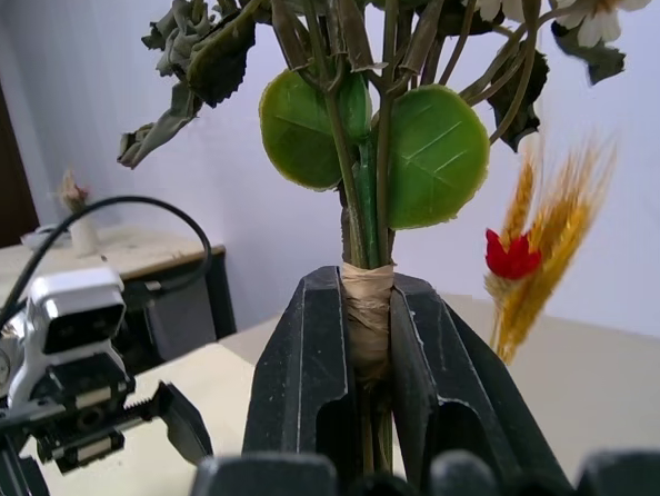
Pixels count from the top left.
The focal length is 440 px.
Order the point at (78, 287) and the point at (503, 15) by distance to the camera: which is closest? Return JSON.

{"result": "point at (503, 15)"}

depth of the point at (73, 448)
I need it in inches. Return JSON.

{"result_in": 10.0}

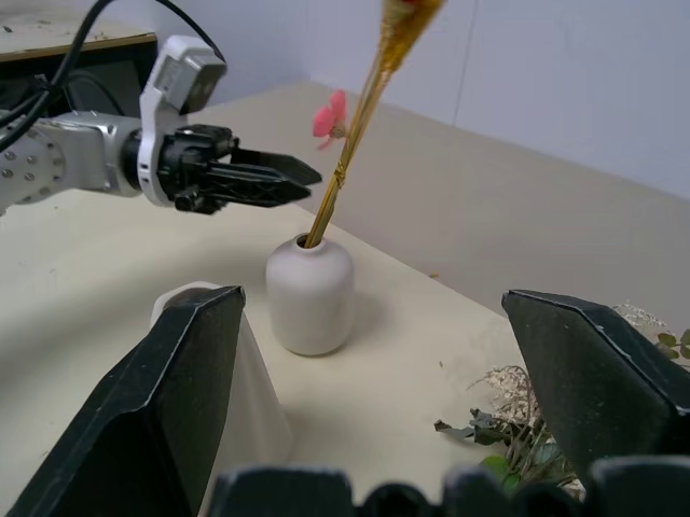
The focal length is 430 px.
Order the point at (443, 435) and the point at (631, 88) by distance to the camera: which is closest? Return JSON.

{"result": "point at (443, 435)"}

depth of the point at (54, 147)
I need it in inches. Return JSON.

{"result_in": 11.8}

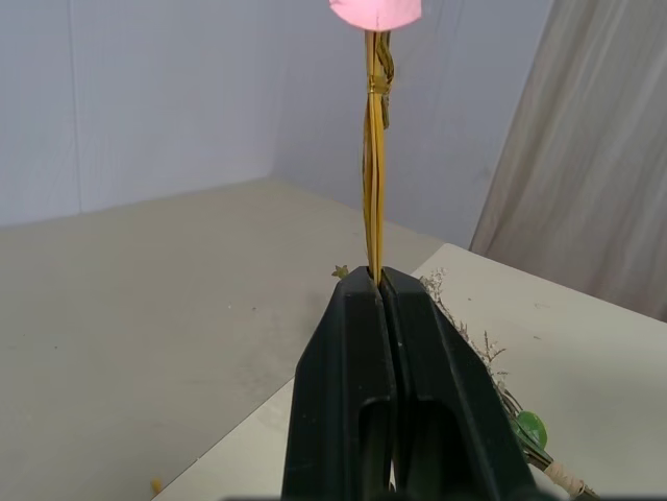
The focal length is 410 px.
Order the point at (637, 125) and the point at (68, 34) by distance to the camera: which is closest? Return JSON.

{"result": "point at (68, 34)"}

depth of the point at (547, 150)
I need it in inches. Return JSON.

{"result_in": 51.1}

